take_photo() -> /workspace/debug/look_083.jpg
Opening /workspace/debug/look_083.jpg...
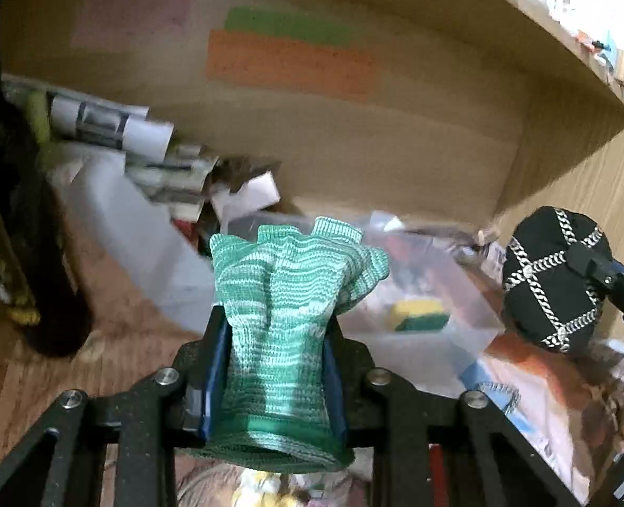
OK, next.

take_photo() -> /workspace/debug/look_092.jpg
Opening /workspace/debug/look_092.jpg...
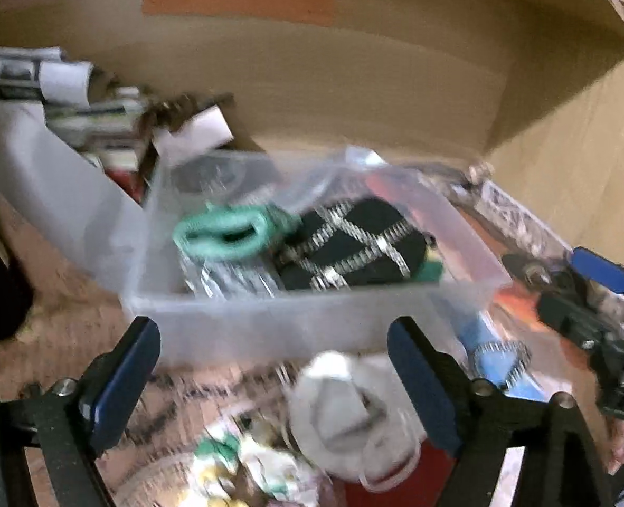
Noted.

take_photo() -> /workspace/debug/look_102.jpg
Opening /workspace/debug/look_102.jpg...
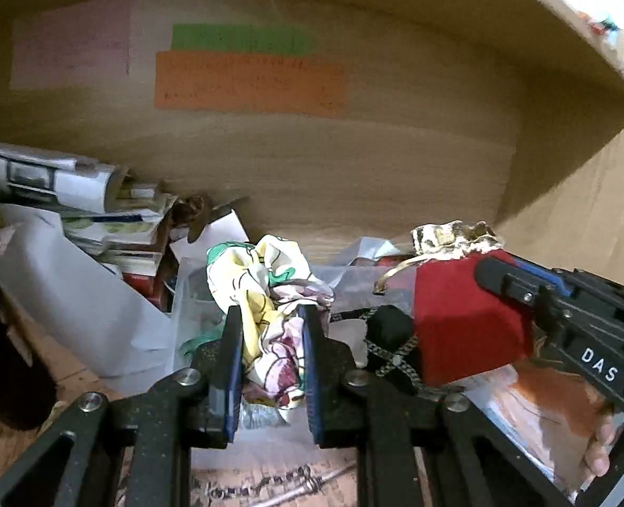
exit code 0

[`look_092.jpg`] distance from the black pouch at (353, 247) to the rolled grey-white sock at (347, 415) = 12.3 cm
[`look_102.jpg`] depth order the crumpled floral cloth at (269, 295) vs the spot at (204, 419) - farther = the crumpled floral cloth at (269, 295)
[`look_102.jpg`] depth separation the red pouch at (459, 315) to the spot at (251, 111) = 14.2 cm
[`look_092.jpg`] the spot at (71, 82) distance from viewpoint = 15.7 cm
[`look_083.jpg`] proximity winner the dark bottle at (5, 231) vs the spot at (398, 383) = the spot at (398, 383)
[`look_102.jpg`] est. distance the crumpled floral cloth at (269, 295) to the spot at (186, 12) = 28.8 cm
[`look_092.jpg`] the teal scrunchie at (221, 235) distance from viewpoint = 18.7 cm
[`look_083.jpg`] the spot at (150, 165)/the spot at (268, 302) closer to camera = the spot at (268, 302)
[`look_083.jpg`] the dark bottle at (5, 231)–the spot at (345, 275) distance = 20.8 cm
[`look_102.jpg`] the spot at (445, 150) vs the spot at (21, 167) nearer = the spot at (21, 167)
